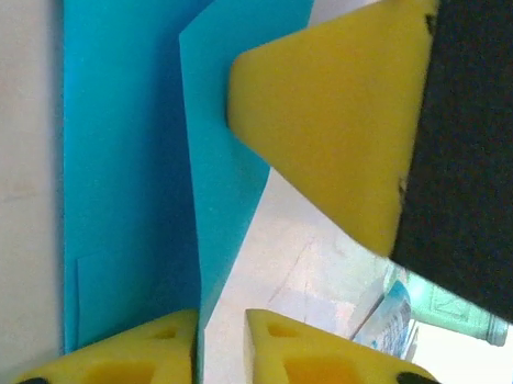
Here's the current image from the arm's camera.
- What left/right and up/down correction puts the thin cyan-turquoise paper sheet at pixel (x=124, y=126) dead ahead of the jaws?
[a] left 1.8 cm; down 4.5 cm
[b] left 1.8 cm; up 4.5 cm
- [b]
